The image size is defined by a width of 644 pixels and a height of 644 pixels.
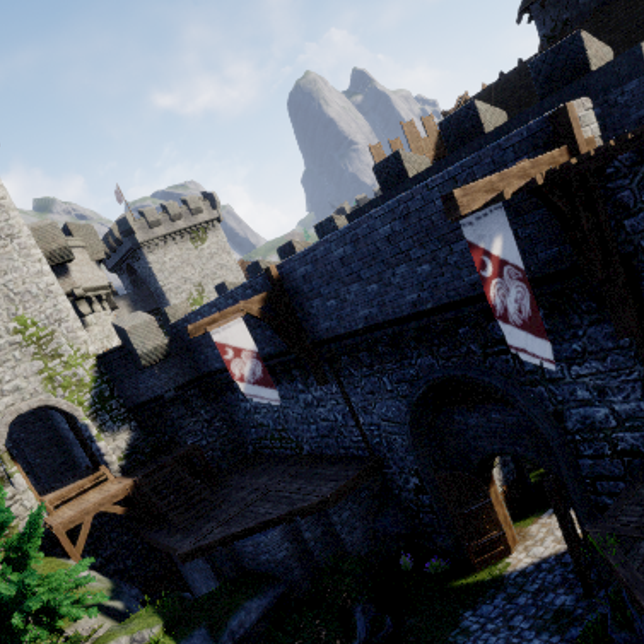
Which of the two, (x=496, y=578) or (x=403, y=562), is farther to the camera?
(x=403, y=562)

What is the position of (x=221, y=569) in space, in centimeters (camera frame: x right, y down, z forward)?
(-338, 841, 1764)

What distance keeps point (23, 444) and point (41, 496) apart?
6.17 meters

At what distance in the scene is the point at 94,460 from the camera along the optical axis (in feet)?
78.9

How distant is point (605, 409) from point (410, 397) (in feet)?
18.0

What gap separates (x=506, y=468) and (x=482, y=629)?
6.40 metres

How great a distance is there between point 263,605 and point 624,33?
110ft

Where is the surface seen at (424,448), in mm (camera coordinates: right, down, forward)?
(3143, 3869, 15986)

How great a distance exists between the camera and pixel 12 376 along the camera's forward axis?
22213 millimetres

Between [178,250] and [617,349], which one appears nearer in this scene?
[617,349]

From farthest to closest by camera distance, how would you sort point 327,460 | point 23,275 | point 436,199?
point 23,275 → point 327,460 → point 436,199

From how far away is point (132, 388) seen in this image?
24.2 m

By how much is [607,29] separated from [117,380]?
31569 mm

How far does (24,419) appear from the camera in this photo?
94.7 ft

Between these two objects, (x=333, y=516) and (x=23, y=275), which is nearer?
(x=333, y=516)

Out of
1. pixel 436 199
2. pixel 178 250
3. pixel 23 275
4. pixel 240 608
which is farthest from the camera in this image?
pixel 178 250

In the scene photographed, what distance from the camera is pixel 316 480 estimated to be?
1811 centimetres

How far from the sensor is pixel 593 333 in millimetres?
10682

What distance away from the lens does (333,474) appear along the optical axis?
18.0 metres

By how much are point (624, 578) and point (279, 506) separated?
11.6 meters

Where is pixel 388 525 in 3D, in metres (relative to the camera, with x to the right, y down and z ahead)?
(2.28, 6.87, 17.45)

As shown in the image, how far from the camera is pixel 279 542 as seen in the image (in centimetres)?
1638

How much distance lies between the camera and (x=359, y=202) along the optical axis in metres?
70.4
